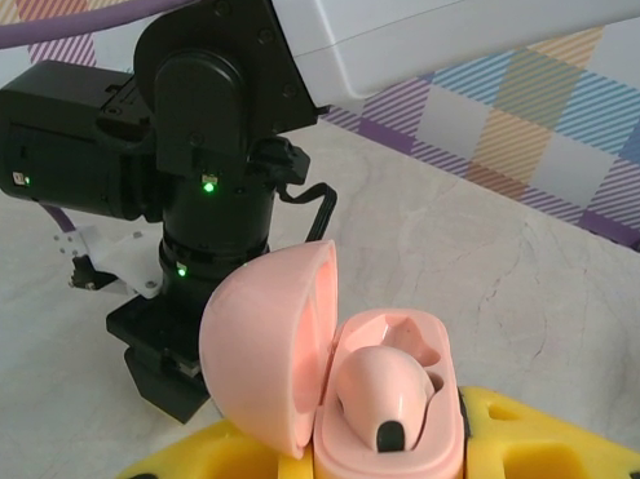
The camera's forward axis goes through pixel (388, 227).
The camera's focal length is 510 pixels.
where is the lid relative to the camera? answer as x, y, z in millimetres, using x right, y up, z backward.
(-16, -12, -68)
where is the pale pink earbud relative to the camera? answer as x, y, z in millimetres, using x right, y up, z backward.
(0, -21, -67)
